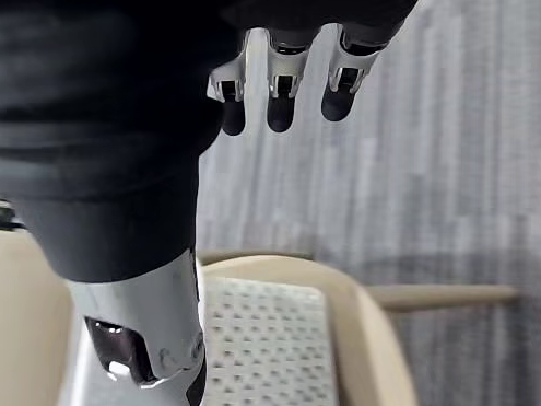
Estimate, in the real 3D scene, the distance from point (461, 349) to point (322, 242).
Around 13.5 inches
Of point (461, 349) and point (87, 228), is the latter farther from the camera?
No
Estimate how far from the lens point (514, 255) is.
Around 21.7 inches
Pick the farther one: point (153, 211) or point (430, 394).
Point (430, 394)
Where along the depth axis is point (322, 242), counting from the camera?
Around 32.4 inches
